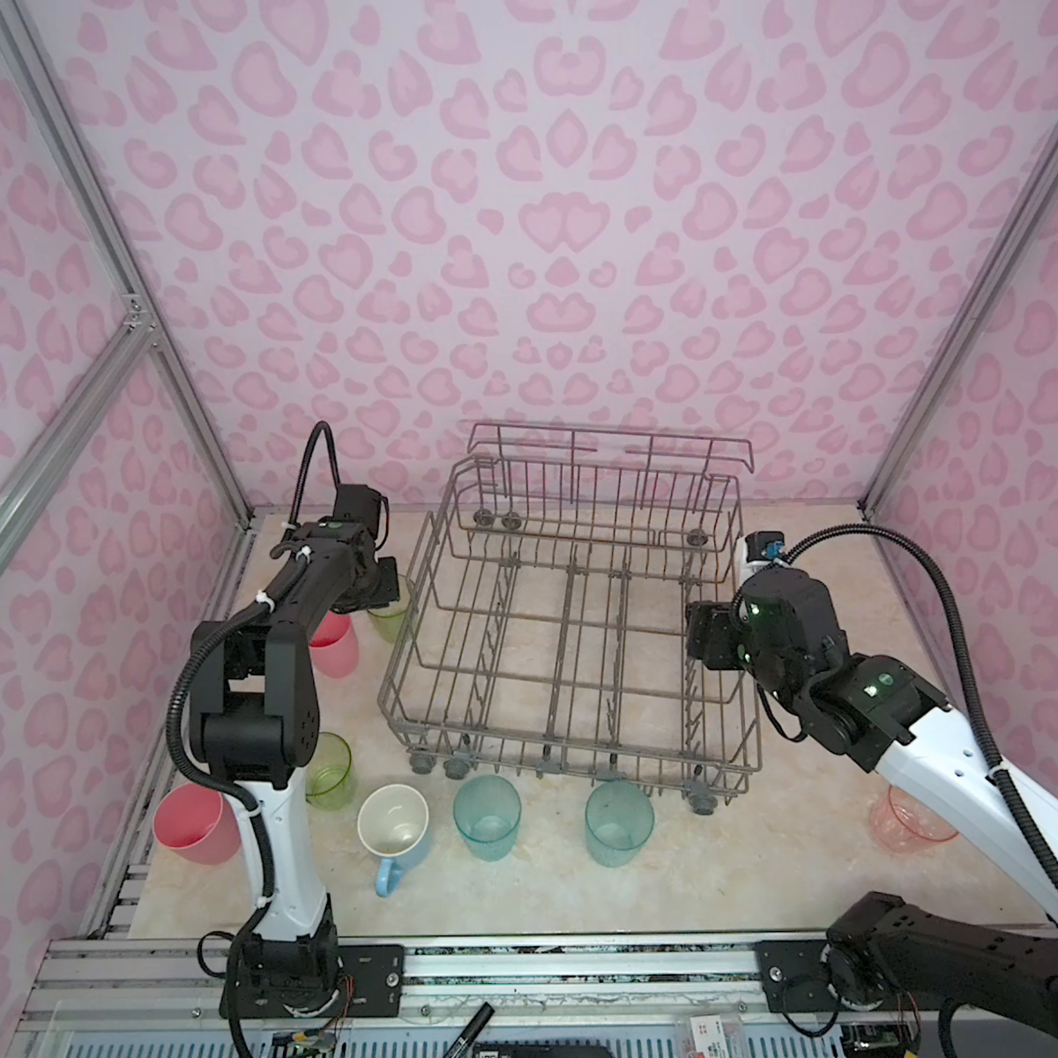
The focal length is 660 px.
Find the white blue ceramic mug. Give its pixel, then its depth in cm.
(389, 813), 78.1 cm
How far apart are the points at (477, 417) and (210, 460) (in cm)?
46.8
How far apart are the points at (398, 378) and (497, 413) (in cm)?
17.1
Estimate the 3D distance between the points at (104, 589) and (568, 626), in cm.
64.8
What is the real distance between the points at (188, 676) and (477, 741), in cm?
48.3
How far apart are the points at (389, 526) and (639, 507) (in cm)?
45.3
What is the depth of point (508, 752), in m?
0.918
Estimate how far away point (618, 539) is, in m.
1.137
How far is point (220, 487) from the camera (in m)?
1.181
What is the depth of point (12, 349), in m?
0.733
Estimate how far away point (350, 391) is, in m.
1.078
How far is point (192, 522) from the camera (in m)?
1.119
